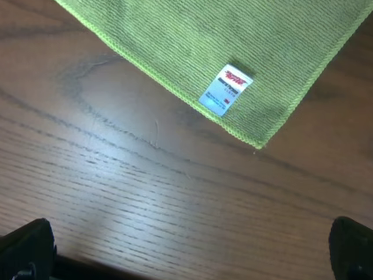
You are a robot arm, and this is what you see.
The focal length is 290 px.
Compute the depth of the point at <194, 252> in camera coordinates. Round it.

25 centimetres.

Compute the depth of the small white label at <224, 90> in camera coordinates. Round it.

21 centimetres.

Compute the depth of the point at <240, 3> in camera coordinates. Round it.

19 centimetres.

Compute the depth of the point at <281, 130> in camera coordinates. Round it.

21 centimetres.

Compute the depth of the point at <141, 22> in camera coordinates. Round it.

20 centimetres.

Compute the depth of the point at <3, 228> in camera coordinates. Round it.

26 centimetres.

